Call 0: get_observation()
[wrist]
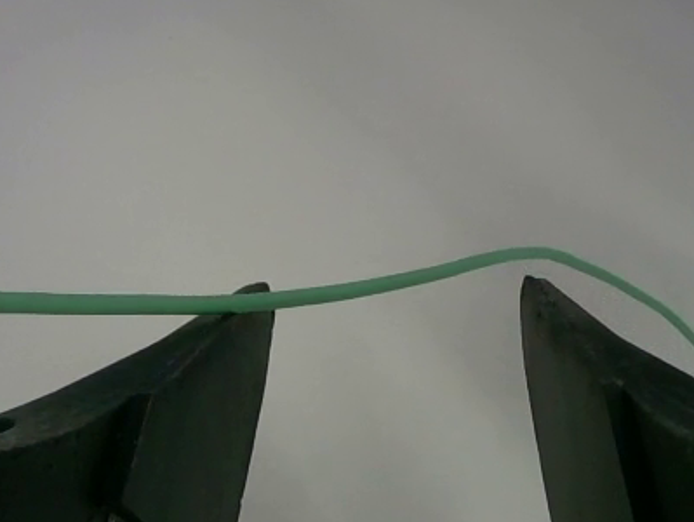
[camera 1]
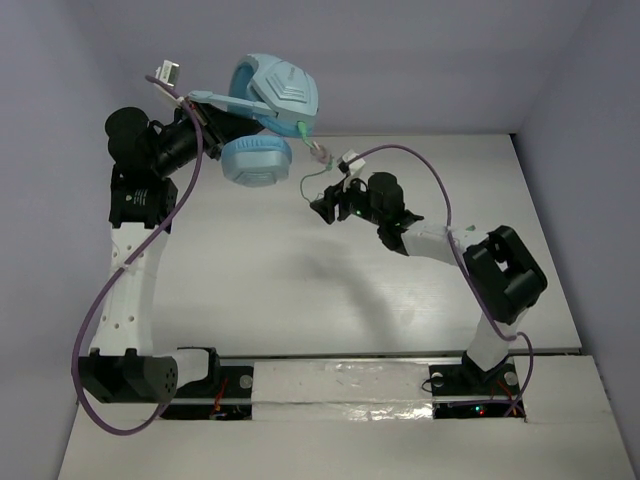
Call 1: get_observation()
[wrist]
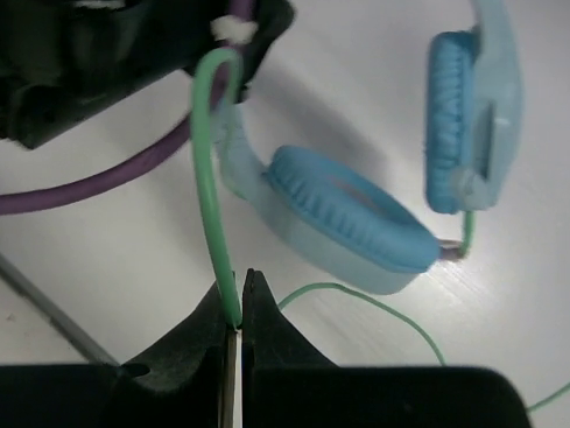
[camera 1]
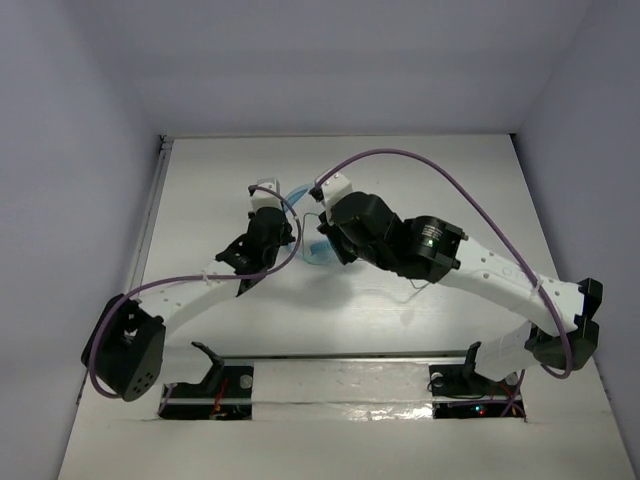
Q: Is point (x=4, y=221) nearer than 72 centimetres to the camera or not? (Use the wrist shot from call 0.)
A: yes
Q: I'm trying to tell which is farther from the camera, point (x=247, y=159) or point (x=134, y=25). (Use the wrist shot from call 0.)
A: point (x=134, y=25)
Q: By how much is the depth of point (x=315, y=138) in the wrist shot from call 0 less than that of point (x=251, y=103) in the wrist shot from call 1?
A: 7 centimetres
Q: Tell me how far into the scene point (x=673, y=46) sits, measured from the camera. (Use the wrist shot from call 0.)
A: 34 centimetres
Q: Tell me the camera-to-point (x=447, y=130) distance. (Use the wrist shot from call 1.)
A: 26 centimetres
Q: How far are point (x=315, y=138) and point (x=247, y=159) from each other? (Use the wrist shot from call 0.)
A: 4 centimetres
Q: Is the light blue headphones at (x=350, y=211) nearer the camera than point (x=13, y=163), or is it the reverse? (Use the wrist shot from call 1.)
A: the light blue headphones at (x=350, y=211)
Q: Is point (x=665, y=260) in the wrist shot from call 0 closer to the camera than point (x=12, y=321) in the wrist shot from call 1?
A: yes
